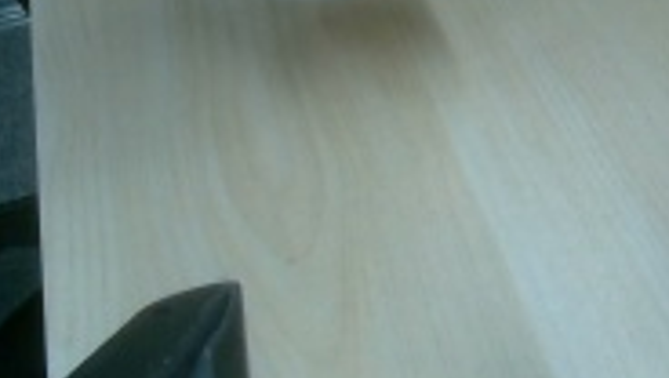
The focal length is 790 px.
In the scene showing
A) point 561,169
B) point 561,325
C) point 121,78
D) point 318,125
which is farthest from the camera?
point 121,78

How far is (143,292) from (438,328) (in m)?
0.073

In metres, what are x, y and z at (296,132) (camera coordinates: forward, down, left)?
(0.228, -0.015, 0.010)

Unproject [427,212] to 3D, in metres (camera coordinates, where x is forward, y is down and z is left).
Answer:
(0.202, 0.006, -0.024)

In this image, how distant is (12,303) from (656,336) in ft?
0.860

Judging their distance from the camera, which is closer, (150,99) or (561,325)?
(561,325)

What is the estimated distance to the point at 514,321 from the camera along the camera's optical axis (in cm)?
17.8

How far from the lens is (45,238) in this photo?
0.219 meters

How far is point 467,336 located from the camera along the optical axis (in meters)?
0.178

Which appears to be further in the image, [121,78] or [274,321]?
[121,78]

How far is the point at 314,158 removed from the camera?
0.724 ft

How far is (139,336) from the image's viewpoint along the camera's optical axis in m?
0.086

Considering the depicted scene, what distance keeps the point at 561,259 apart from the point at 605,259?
0.035 feet

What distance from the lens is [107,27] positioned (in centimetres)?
26.9

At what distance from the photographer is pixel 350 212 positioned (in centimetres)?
20.7

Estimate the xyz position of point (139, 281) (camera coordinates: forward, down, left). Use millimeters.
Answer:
(204, 23, 47)

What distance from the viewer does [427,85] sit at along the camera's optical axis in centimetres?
23.1

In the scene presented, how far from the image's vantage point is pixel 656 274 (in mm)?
179

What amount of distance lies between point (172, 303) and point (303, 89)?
0.496ft

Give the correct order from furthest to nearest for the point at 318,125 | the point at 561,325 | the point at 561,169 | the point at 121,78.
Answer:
the point at 121,78 → the point at 318,125 → the point at 561,169 → the point at 561,325

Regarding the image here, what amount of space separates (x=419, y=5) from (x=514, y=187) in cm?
7.9

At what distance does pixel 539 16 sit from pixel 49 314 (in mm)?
161

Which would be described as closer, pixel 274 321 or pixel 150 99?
pixel 274 321
